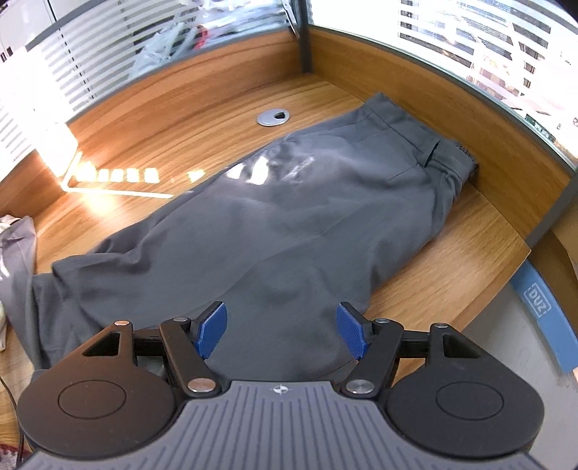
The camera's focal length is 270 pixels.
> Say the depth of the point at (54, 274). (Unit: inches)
10.8 inches
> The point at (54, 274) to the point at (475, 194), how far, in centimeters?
57.7 centimeters
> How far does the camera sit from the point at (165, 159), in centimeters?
44.1 centimeters
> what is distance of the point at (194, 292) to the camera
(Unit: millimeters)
269 millimeters
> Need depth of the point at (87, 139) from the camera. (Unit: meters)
0.429 meters
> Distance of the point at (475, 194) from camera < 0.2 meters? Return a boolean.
False
